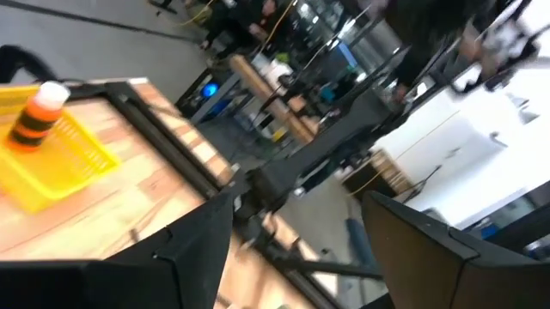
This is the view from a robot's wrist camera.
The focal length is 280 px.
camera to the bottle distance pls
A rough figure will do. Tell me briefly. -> The depth of the bottle is 33 centimeters.
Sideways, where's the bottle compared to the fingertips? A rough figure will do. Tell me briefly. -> Measured left/right from the fingertips, the bottle sits 29 centimeters to the left.
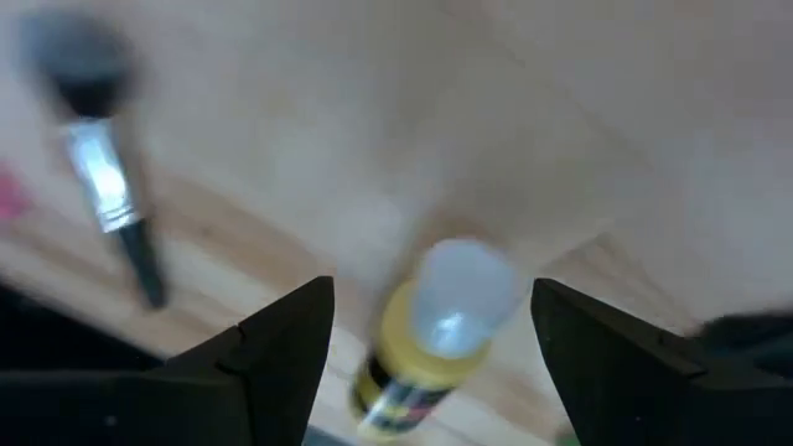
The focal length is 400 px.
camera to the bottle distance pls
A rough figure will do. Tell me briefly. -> The depth of the bottle is 10 centimeters.
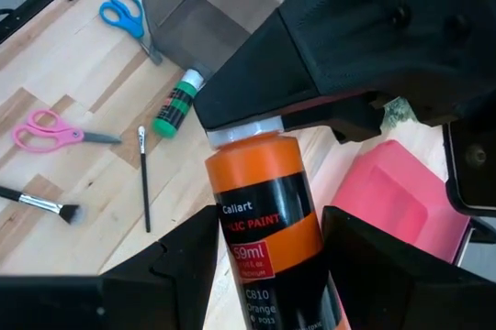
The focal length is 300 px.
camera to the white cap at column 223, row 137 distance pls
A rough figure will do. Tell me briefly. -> The depth of the white cap at column 223, row 137 is 9 centimeters.
